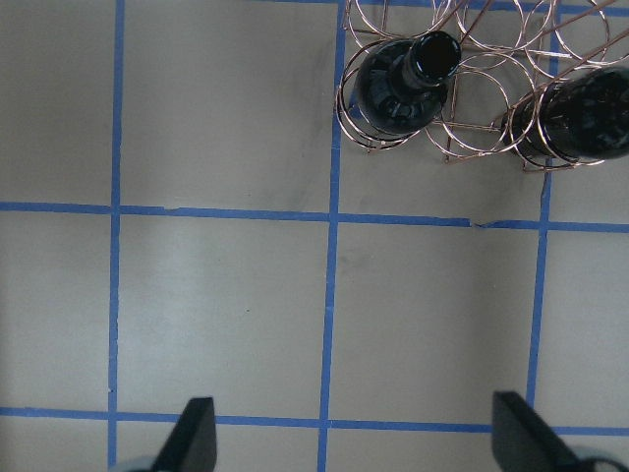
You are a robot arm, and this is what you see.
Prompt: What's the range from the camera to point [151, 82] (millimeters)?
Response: 499 mm

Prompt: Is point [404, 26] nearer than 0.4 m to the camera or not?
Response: No

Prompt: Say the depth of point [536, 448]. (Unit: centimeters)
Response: 11.5 cm

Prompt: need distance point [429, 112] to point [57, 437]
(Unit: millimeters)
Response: 542 mm

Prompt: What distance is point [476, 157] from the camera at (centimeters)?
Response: 50.7 cm

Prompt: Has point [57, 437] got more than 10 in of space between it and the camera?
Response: Yes

